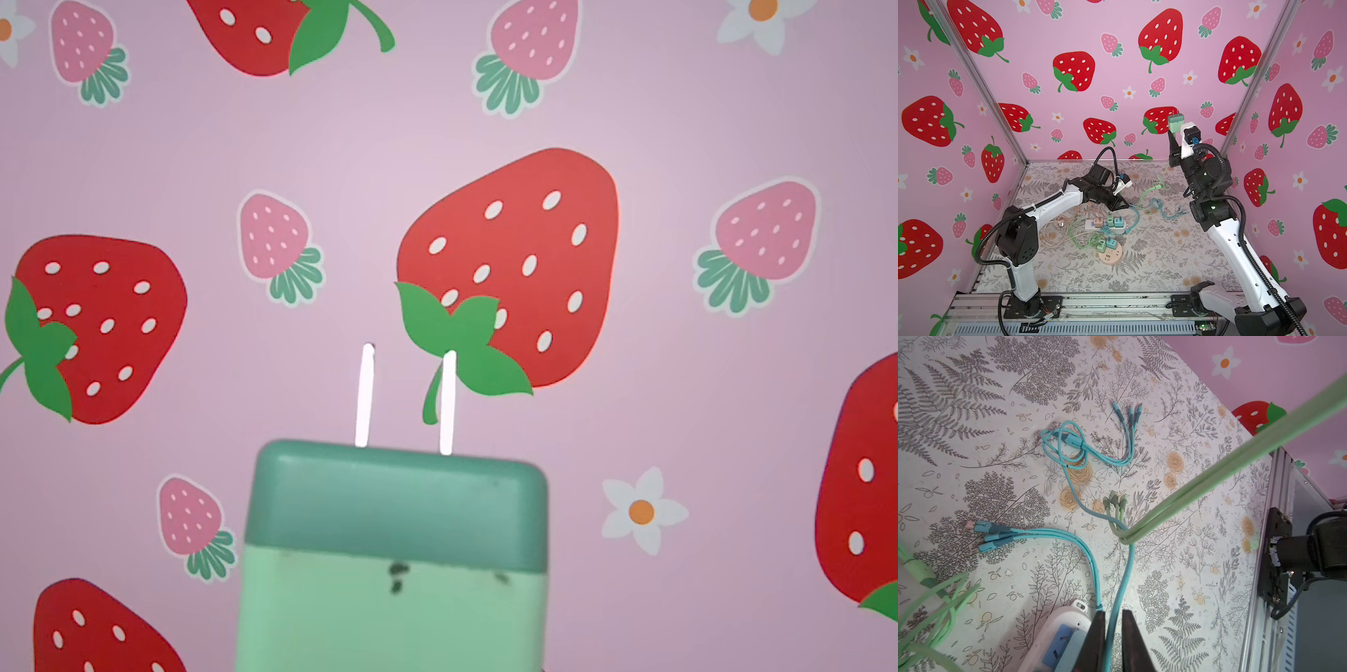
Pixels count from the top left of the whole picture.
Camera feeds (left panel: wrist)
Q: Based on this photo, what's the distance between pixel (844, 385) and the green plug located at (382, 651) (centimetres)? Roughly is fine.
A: 50
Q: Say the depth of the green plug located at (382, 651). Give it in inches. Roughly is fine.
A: 3
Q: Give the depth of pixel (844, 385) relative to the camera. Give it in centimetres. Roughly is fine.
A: 49
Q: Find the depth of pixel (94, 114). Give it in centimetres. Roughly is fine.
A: 55
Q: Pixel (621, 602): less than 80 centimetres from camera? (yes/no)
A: Yes
